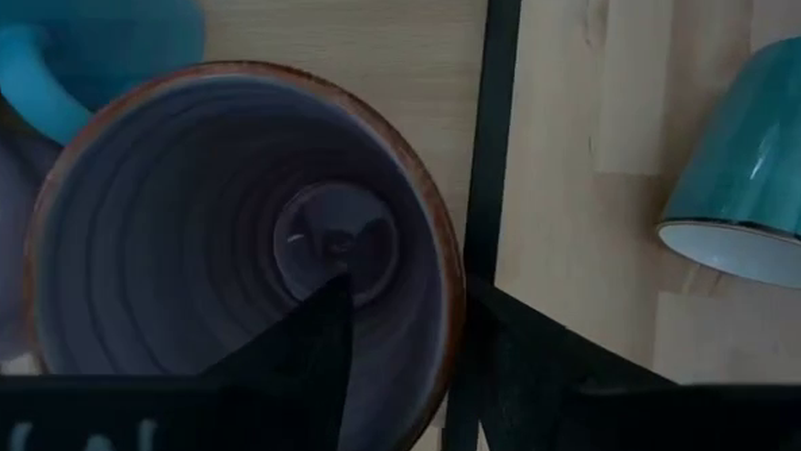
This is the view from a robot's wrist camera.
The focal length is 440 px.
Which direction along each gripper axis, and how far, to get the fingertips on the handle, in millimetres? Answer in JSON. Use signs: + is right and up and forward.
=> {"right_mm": -95, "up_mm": 46, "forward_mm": 19}
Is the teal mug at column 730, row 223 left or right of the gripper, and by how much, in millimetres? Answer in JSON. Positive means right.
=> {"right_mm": 172}
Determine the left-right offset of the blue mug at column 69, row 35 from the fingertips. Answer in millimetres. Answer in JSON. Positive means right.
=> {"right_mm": -101}
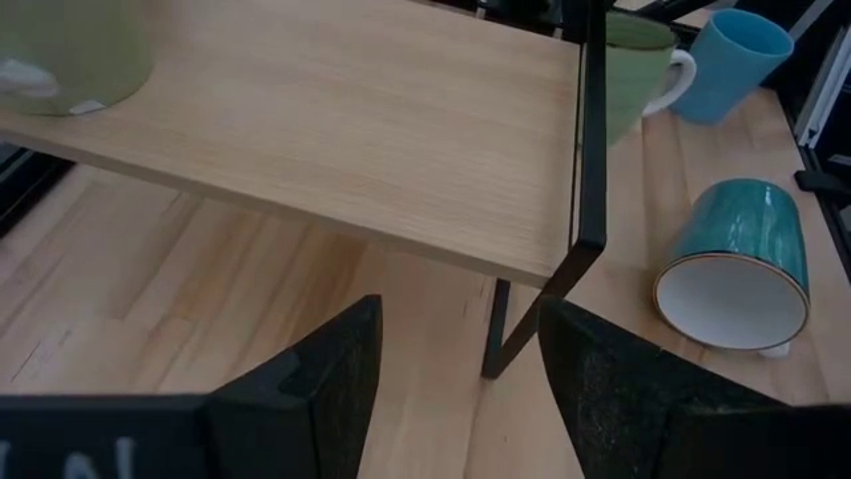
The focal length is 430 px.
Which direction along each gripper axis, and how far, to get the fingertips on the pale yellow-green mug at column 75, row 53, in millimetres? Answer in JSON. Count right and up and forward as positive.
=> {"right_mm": -167, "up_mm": 70, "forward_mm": 108}
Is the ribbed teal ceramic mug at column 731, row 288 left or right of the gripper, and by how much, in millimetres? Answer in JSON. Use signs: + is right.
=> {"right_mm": 212}
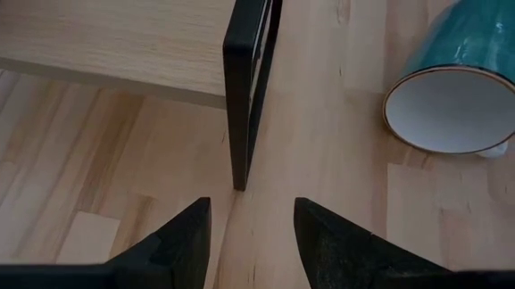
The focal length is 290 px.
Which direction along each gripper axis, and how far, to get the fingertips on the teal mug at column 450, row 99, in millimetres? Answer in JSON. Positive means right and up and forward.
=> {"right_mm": 166, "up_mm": 25, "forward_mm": 140}
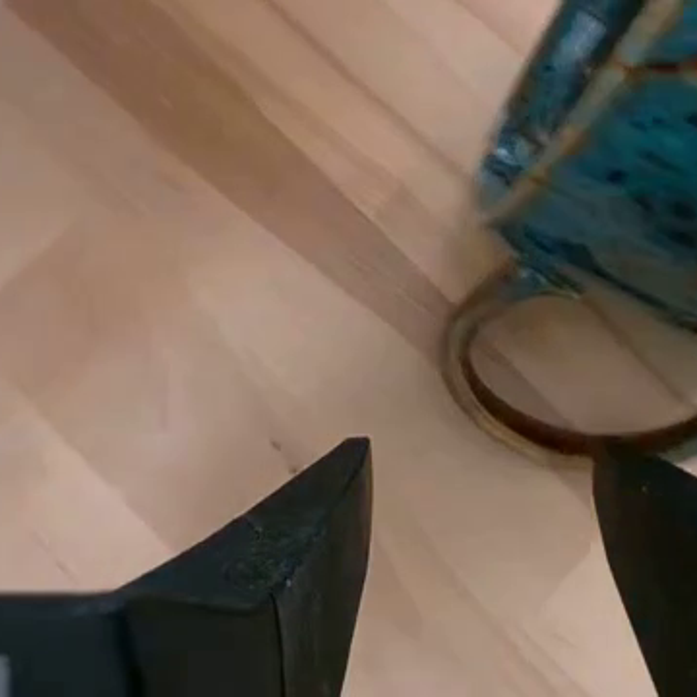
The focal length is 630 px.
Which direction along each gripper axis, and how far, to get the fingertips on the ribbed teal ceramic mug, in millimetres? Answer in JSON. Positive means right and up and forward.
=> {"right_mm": 26, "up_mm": 50, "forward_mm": -3}
